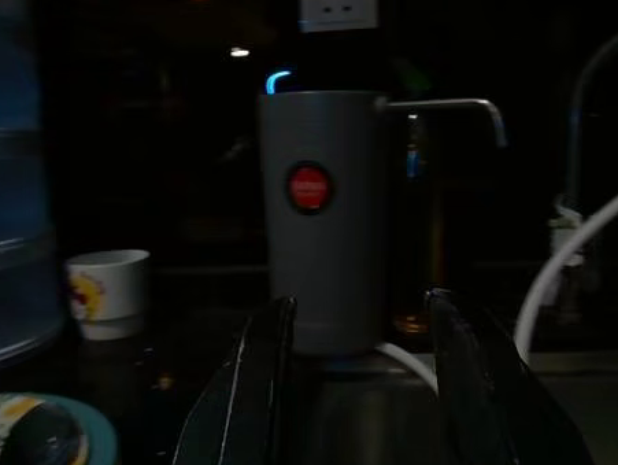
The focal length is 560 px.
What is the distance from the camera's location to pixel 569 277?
54.2cm

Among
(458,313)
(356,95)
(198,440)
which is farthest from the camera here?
(356,95)

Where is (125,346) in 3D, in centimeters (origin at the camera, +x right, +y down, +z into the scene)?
(-18.7, 11.4, 56.6)

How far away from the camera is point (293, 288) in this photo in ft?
1.75

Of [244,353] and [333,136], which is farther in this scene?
[333,136]

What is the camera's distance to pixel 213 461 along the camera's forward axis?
66 millimetres

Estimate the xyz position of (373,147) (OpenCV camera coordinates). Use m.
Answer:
(0.058, -0.080, 0.508)

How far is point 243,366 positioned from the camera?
8.1 centimetres

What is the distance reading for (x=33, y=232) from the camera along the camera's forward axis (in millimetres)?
551

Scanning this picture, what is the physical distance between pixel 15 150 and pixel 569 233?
21.49 inches

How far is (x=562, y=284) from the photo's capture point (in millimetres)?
550

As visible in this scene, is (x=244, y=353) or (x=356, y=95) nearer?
(x=244, y=353)

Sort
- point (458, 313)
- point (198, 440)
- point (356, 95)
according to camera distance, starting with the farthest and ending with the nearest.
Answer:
point (356, 95)
point (458, 313)
point (198, 440)

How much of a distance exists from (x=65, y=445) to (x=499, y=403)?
0.32 m

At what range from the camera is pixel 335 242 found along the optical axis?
20.25 inches

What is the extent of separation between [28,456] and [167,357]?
21.7cm

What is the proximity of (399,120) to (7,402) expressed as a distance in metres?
0.40

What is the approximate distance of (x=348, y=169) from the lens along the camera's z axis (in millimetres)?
503

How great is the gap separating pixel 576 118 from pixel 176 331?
1.539ft

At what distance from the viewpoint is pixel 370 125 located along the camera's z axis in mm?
502

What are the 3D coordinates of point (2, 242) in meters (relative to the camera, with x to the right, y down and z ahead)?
(-0.286, 0.008, 0.518)

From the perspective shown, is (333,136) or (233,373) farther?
(333,136)

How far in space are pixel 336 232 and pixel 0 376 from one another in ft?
1.09
